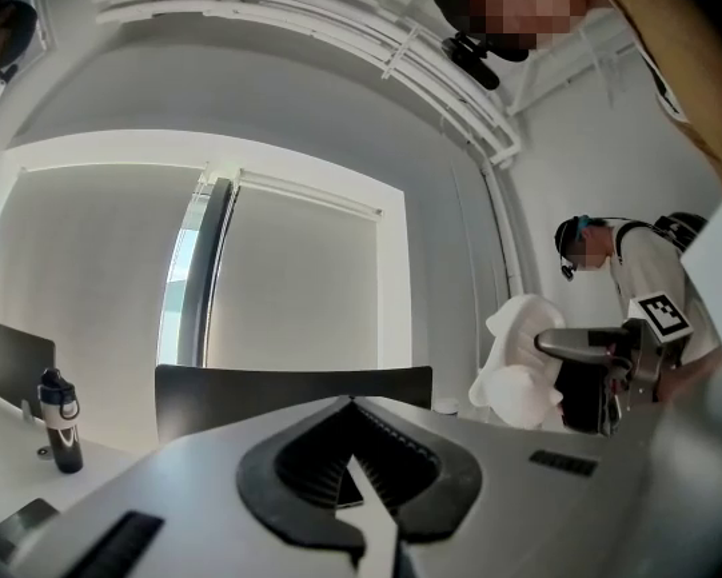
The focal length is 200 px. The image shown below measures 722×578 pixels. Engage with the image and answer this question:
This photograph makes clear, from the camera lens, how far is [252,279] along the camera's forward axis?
0.678 m

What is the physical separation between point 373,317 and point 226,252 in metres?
0.656

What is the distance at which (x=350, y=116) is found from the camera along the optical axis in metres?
0.887

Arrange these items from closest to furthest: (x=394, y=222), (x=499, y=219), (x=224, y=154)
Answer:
(x=224, y=154) → (x=394, y=222) → (x=499, y=219)

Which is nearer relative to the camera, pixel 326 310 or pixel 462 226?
pixel 326 310

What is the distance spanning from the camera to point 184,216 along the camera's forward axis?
56.2cm

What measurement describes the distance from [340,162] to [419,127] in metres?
0.963

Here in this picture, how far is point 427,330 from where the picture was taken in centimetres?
78.4

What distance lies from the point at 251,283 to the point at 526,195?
2495 mm

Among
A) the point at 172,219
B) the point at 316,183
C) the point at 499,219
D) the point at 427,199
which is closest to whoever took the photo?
the point at 172,219

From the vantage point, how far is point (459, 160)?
1.435m

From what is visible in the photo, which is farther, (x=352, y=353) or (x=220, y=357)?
(x=352, y=353)

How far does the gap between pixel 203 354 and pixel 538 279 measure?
2.354 meters

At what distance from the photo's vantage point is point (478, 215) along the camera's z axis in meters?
1.338

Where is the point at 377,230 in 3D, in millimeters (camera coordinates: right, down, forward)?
(83, -303, 1020)

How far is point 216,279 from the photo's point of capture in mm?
618

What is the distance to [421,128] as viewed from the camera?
1.248m

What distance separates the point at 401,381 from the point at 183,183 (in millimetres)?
1063

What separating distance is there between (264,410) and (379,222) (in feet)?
3.123

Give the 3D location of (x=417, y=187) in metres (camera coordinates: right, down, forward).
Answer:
(0.299, -0.541, 1.003)

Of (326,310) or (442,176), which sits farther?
(442,176)

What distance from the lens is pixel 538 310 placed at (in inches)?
7.51

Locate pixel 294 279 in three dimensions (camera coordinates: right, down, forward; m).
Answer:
(-0.258, -0.038, 0.755)
